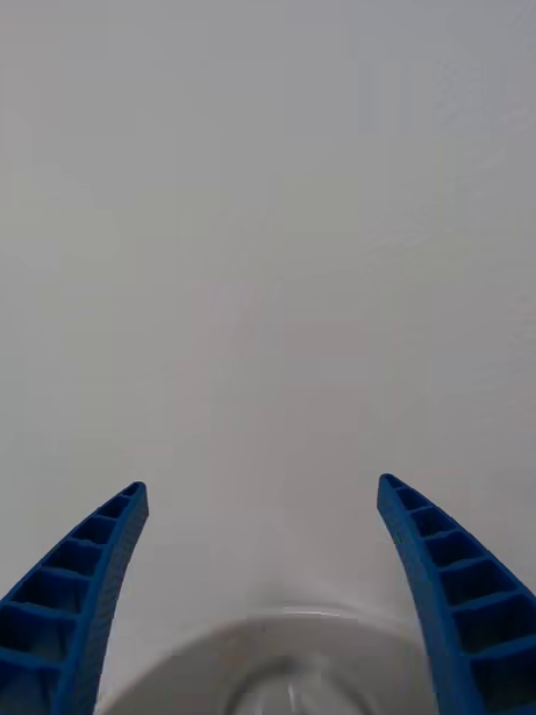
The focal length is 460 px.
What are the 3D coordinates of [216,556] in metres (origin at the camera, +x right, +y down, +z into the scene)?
(-0.029, 0.113, 0.258)

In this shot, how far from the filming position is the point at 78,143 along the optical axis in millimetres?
254

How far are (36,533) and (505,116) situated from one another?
35.9cm

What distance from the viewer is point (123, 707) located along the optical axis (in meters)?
0.200

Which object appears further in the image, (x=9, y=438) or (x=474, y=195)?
(x=9, y=438)

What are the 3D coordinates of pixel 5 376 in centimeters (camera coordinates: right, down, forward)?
(-16.7, 1.2, 28.6)

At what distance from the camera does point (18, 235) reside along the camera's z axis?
274 millimetres

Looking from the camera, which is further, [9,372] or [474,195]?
[9,372]

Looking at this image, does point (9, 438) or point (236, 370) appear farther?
point (9, 438)

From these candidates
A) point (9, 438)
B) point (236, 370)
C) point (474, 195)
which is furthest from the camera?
point (9, 438)

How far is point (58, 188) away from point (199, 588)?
0.811 ft

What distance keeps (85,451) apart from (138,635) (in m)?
0.120

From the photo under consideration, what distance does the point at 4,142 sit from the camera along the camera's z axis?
0.268 meters

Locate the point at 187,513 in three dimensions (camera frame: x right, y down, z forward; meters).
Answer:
(-0.046, 0.090, 0.261)

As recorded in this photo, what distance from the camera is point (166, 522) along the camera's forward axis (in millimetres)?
266

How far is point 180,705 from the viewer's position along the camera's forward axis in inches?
8.25

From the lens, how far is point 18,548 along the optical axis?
31.3cm

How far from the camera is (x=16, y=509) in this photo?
0.312m

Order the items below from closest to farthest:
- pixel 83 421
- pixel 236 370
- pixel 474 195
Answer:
pixel 474 195
pixel 236 370
pixel 83 421

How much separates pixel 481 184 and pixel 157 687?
0.269m

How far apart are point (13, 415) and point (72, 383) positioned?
56 mm

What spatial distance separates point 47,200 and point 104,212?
0.040 m

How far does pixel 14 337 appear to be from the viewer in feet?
0.919
